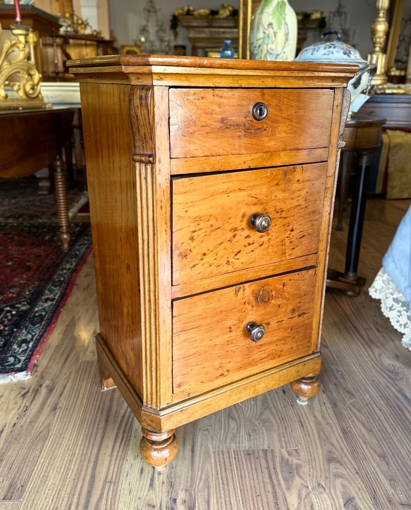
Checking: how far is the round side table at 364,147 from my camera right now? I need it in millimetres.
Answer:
The round side table at 364,147 sits about 2041 mm away.
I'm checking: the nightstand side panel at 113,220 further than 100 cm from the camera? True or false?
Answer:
True
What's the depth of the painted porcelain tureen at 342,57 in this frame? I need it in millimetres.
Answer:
1879 mm.
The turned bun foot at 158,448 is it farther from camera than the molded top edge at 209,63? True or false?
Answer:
True
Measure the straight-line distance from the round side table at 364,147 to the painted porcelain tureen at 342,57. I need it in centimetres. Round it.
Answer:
Somewhere around 30 cm.
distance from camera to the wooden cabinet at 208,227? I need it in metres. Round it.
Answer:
Roughly 1.32 m from the viewpoint.
